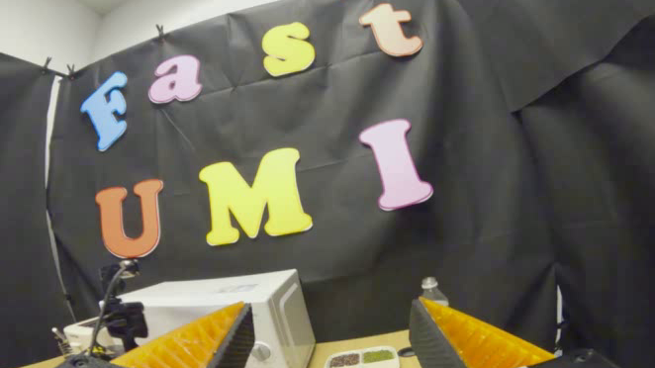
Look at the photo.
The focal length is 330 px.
[request] What's the range from the camera to the point at <99, 19>, in mm? Digits only.
[reply] 1642
[request] Give a pixel on a food tray, and its distance along the optical axis in mm. If something is missing from the image, reply "can't see it".
[reply] <359, 365>, 577 mm
[request] Tell me the distance from the viewpoint to the point at <216, 234>. Answer in mm. Digits only.
[reply] 966
